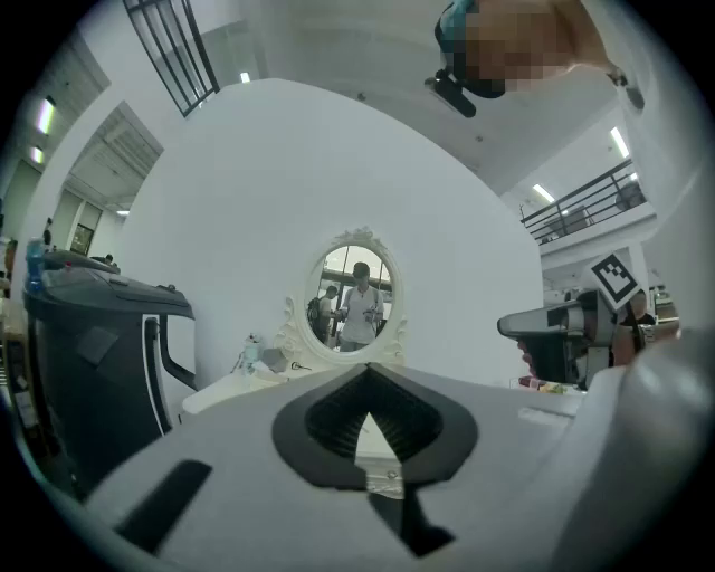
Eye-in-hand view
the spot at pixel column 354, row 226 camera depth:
899 mm.
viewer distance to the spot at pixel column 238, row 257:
794 mm.
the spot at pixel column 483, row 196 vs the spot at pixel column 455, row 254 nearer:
The spot at pixel column 455, row 254.
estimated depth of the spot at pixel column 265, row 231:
832 mm.
